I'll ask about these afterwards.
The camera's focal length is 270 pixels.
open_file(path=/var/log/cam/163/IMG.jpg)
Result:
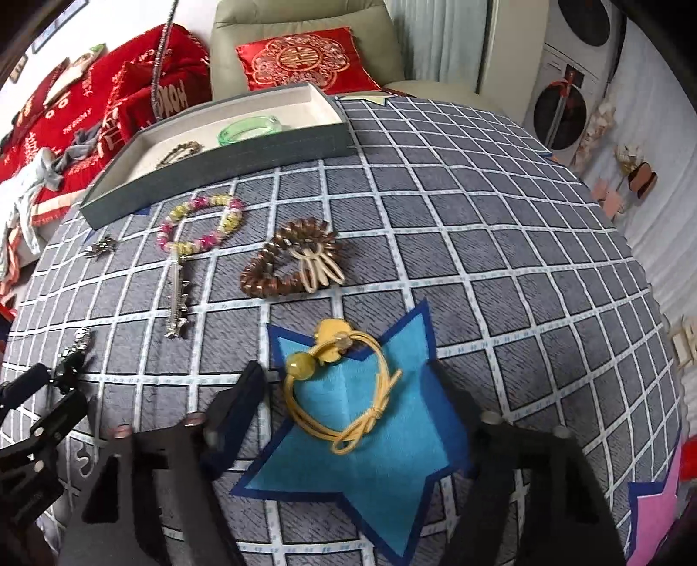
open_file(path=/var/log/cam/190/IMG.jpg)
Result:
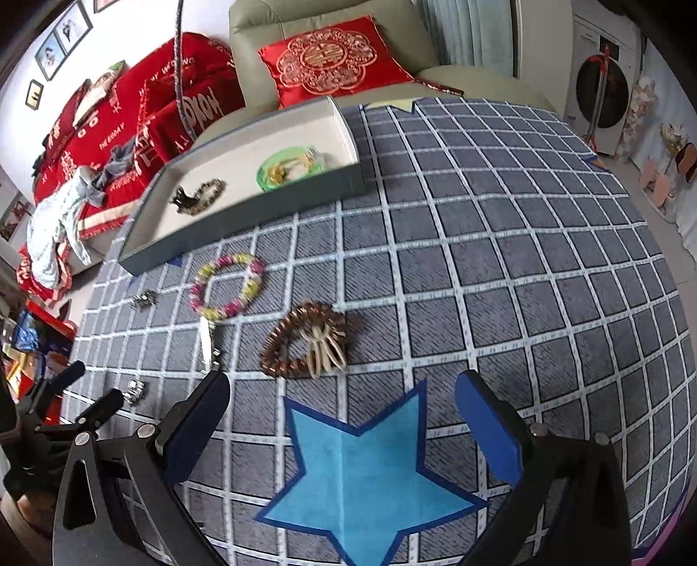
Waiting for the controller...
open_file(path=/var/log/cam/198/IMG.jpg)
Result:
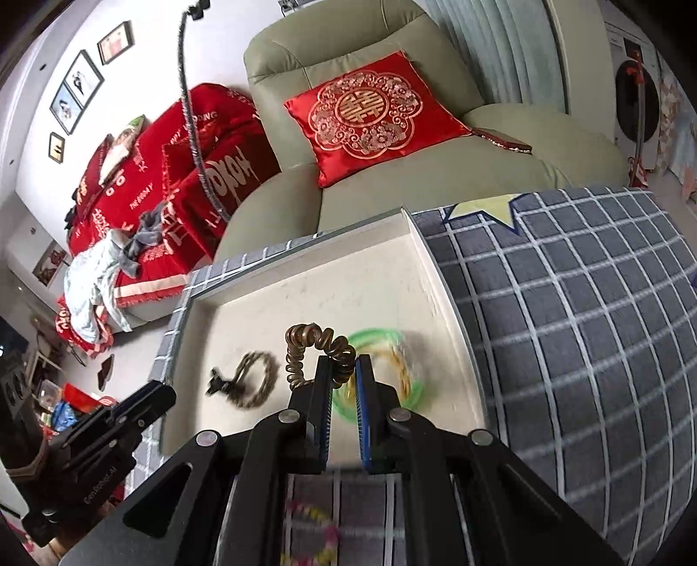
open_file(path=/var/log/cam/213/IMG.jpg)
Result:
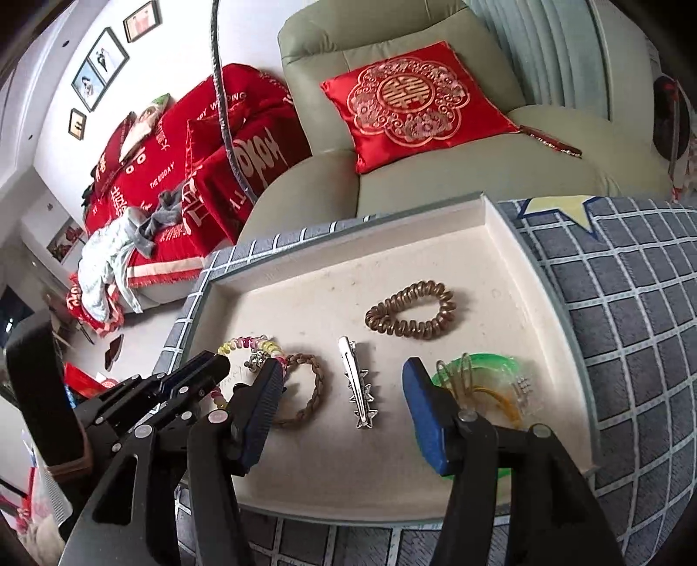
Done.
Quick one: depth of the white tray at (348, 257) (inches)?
~9.6 inches
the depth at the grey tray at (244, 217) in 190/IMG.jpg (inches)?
~8.8 inches
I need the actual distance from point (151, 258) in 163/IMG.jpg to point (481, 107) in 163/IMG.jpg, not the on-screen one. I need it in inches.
~31.5 inches
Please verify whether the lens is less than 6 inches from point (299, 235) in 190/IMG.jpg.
no
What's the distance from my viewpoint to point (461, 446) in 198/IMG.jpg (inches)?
~2.5 inches
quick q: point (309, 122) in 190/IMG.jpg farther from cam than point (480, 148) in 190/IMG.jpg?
yes
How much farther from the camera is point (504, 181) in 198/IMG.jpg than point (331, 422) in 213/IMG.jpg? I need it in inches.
8.3 inches
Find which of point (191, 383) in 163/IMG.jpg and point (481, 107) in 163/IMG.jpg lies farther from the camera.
point (481, 107) in 163/IMG.jpg
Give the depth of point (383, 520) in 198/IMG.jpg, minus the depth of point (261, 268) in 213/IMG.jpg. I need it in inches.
-4.9 inches
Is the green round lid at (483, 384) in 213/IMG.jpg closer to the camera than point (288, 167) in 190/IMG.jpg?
yes
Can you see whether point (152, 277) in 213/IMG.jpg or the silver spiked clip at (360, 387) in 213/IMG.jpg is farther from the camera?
point (152, 277) in 213/IMG.jpg
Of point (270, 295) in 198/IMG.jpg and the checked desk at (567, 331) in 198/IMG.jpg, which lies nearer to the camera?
the checked desk at (567, 331) in 198/IMG.jpg
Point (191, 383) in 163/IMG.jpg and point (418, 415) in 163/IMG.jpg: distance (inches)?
~4.5 inches
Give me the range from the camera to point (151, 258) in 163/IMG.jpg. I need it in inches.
~6.5 inches
